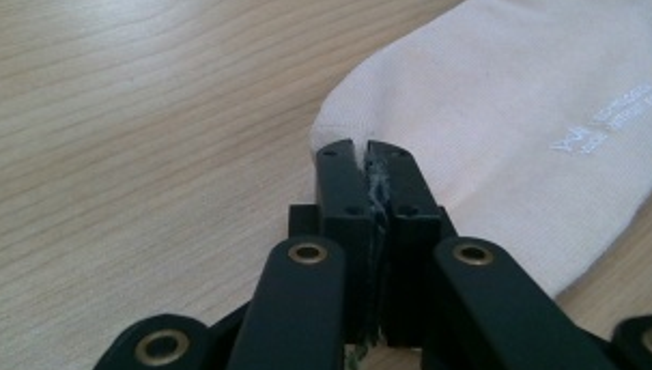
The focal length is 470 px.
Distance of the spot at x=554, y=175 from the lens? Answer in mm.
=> 151 mm
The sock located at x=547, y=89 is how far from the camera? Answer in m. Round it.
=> 0.17 m
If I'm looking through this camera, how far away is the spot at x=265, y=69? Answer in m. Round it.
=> 0.17 m
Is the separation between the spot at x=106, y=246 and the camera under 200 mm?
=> yes
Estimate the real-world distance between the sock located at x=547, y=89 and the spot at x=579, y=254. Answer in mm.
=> 68 mm
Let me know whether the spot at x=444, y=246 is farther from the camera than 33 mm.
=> yes
